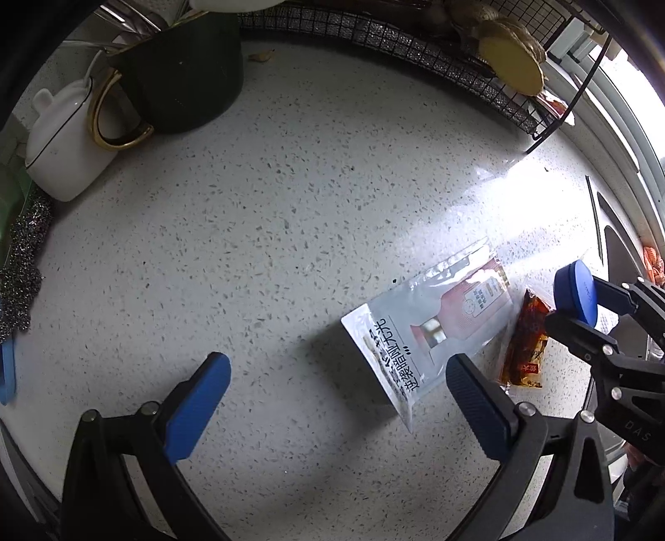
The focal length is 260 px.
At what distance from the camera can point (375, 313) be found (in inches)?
4.90

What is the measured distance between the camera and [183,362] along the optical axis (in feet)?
0.365

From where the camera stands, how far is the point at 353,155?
14.5 centimetres

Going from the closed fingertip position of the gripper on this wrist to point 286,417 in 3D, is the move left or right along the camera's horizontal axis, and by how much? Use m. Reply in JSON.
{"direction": "left", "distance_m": 0.025}

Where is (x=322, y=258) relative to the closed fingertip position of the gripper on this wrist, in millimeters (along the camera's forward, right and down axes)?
(0, -7, -46)

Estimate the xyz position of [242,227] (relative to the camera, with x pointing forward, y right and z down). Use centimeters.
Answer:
(12.8, -5.0, -2.8)

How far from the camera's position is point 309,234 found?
132 mm

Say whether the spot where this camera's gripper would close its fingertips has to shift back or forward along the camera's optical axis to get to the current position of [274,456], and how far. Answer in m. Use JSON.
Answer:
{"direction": "back", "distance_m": 0.022}

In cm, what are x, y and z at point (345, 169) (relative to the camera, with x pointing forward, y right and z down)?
(14.2, 0.6, -6.6)

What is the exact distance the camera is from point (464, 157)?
0.159 meters

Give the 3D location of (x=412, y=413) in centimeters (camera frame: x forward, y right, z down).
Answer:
(11.5, 4.0, 7.0)

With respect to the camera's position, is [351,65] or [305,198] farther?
[351,65]

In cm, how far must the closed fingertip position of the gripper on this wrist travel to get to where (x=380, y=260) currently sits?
5.1

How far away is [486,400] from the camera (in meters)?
0.069

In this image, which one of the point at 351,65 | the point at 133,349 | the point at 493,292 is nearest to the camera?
the point at 133,349

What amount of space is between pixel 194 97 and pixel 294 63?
0.340ft

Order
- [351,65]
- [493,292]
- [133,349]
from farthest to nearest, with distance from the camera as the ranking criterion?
[351,65]
[493,292]
[133,349]

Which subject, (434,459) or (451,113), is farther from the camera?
(451,113)

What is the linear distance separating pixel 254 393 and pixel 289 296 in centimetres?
5.3

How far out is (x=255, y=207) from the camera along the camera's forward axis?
0.131 m

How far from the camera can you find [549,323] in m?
0.099

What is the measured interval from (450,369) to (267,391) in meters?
0.088

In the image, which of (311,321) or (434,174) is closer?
(311,321)

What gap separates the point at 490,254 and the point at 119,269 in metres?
0.238

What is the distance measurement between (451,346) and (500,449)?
0.079 metres

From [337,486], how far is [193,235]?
6.43 inches

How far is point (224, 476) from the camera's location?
0.331ft
